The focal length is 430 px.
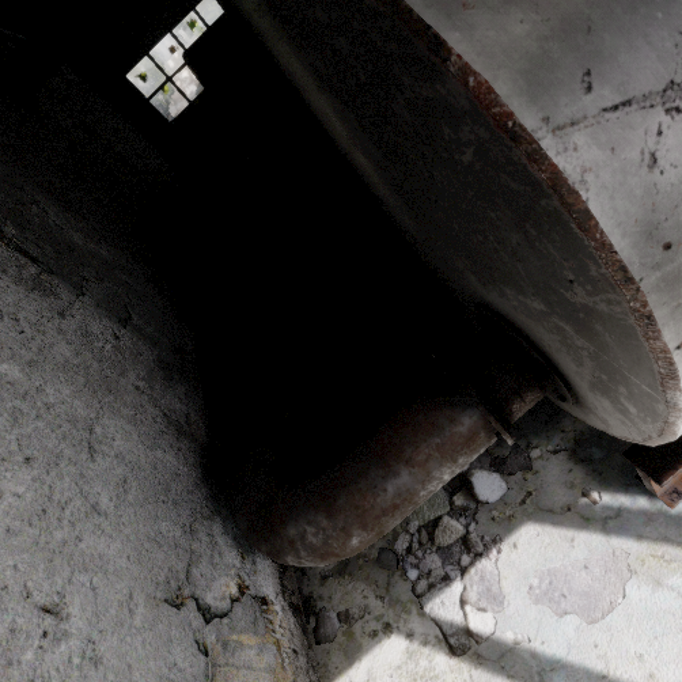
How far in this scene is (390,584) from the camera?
3.57 meters

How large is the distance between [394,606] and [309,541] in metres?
1.13

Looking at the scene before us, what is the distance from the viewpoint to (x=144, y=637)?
254cm

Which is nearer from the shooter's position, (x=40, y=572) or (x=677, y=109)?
(x=677, y=109)

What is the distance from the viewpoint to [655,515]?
9.15ft

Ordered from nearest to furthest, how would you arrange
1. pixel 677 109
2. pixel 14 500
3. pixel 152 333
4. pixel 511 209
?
pixel 677 109 → pixel 511 209 → pixel 14 500 → pixel 152 333

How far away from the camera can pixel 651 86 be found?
1.05 m

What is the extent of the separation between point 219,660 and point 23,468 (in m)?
1.69

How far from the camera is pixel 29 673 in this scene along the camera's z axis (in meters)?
1.99

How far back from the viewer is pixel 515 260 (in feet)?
5.74

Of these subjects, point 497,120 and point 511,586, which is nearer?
point 497,120

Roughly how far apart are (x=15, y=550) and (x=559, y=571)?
3177 mm

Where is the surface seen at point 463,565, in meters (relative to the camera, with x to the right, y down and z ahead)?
(0.91, 1.64, 3.30)

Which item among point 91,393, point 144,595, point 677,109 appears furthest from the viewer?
point 91,393

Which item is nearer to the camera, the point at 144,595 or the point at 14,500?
the point at 14,500

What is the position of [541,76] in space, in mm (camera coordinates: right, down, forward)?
(501, -663, 1046)

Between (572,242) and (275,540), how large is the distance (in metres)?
2.63

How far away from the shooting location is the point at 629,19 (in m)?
1.03

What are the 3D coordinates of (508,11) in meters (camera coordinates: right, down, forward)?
(0.42, -0.83, 1.04)

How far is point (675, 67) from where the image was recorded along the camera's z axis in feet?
3.43

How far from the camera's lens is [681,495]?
274 centimetres

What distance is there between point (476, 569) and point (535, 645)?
1.80 ft

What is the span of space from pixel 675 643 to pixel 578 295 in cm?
222
